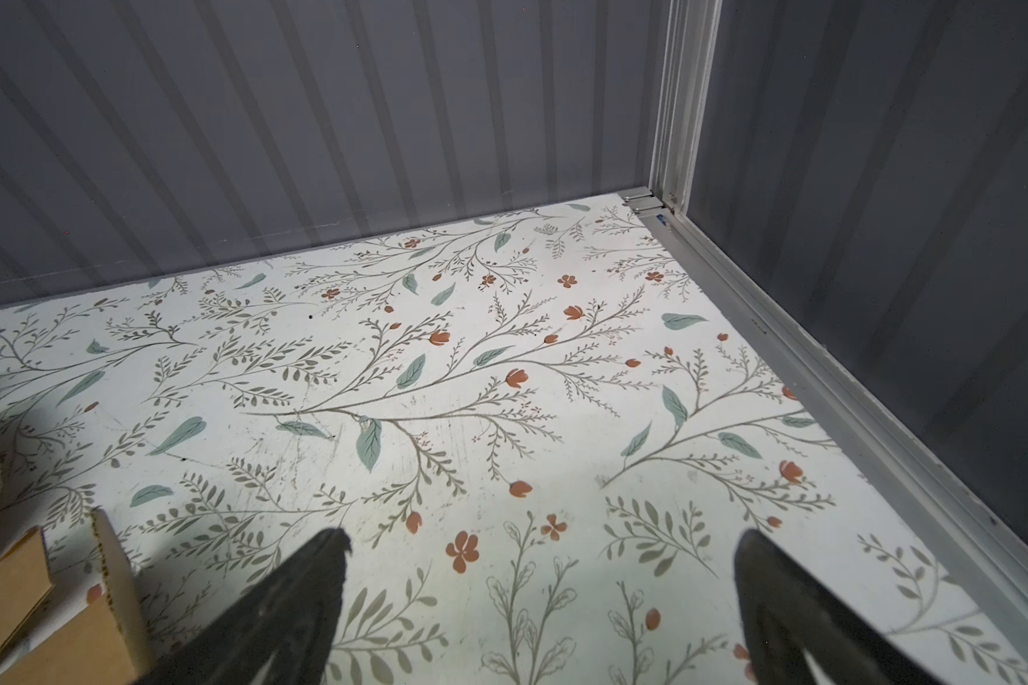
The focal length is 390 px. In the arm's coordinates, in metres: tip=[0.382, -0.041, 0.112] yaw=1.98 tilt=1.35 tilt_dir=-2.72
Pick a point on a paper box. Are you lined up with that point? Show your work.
Paper box: pixel (115, 596)
Spot straight below the gripper: (550, 665)
Error right in the image ≈ -0.172 m
Error up in the image ≈ 0.018 m
Image right, in the arm's axes = (cos(yaw), sin(yaw)) = (cos(1.98), sin(1.98)) = (-0.398, 0.917)
Image up, in the arm's axes = (-sin(yaw), cos(yaw)) = (-0.917, -0.398)
Move = error right × image right + error up × image up = -0.172 × (-0.398, 0.917) + 0.018 × (-0.917, -0.398) = (0.052, -0.165) m
New position = tip + move = (0.382, -0.041) + (0.052, -0.165) = (0.434, -0.206) m
Length of the move = √(0.052² + (-0.165)²) = 0.173 m
Lined up (within 0.02 m)? 0.173 ≥ 0.02, so no
